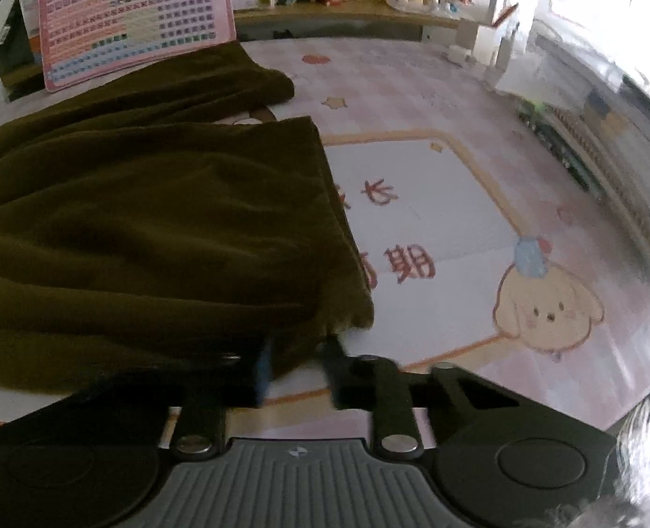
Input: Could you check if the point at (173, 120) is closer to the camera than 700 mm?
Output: Yes
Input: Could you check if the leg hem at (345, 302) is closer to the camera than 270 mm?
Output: Yes
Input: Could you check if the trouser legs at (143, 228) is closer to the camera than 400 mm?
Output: Yes
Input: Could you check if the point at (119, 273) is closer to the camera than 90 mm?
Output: No
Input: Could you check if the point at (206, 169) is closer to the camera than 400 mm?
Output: Yes
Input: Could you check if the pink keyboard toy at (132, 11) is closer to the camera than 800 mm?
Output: Yes
